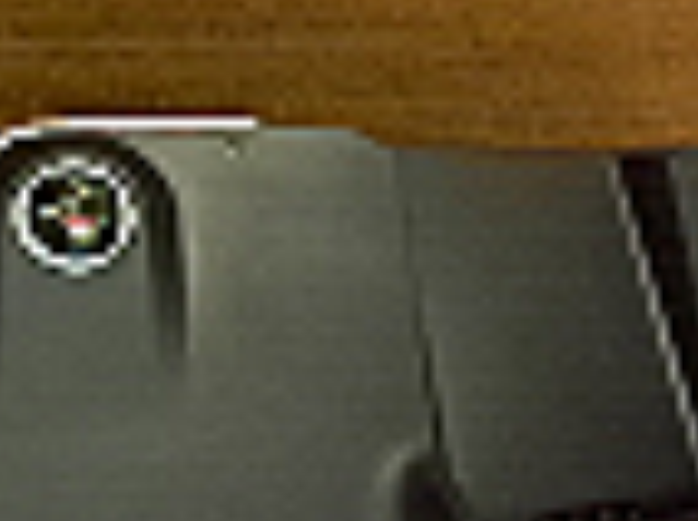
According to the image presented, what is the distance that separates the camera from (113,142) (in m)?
0.477

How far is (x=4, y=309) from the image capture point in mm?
444

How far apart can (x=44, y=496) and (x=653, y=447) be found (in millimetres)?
345

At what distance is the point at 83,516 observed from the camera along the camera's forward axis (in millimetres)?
427

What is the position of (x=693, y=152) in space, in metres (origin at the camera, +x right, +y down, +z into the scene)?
(0.232, -0.074, 0.582)

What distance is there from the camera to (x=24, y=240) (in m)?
0.450

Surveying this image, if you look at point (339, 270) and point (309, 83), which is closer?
point (339, 270)

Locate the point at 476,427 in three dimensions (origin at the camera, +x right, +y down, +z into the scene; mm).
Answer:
(74, 97, 508)

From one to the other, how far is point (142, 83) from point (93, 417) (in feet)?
1.427

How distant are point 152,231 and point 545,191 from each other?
10.39 inches

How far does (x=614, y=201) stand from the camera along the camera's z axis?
1.990 ft

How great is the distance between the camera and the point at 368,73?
0.797m

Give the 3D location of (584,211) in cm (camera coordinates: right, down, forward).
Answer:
(16.1, -3.4, 59.5)

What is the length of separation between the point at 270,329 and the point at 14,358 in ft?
0.390

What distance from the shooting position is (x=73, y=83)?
31.07 inches

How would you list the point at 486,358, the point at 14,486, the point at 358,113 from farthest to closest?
the point at 358,113 > the point at 486,358 > the point at 14,486

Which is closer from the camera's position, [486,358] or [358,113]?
[486,358]

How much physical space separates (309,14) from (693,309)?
0.472m

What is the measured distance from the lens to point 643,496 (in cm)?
51.7

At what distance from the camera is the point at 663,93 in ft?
2.776

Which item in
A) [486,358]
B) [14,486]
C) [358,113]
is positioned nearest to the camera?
[14,486]

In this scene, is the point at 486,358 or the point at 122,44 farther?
the point at 122,44

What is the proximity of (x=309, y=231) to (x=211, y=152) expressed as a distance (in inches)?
2.59
